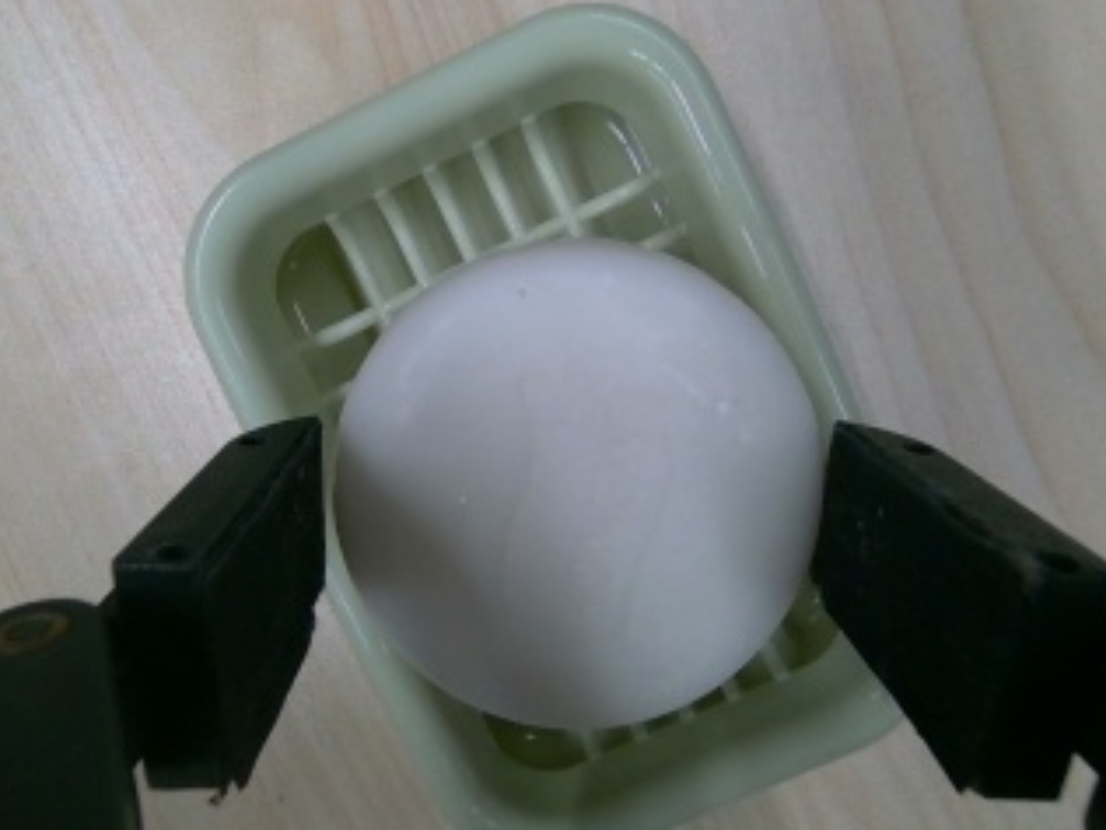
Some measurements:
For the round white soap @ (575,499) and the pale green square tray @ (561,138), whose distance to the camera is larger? pale green square tray
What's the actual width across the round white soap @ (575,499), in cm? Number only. 5.2
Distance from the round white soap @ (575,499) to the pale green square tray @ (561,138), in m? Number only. 0.076
